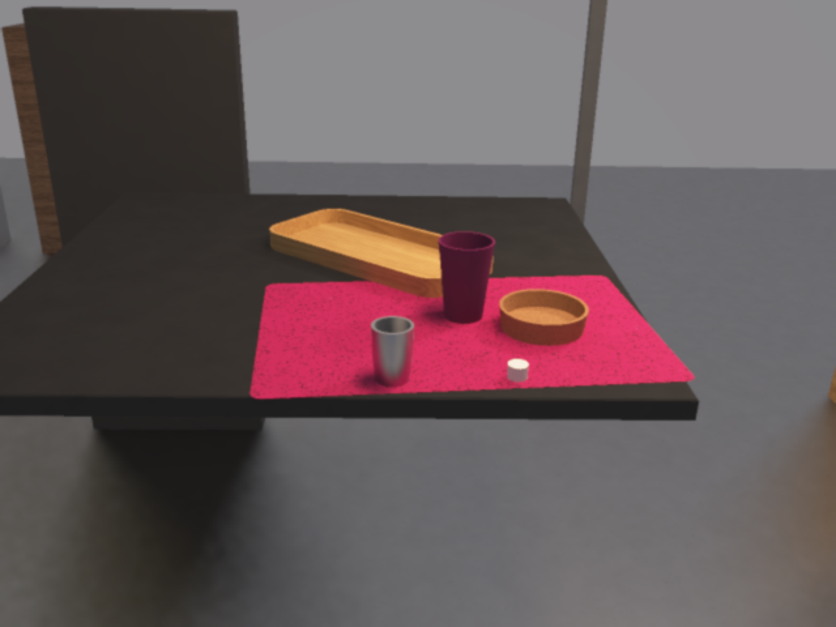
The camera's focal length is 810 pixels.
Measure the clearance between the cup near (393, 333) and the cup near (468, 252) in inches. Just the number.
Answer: 5.9
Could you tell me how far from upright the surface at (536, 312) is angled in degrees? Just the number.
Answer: 89
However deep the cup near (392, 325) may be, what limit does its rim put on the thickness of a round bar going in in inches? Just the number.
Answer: 1.7
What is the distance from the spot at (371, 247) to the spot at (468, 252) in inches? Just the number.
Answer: 13.9
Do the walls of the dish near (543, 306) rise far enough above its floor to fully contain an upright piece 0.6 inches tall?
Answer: yes
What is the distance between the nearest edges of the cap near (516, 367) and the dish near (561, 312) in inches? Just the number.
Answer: 3.2
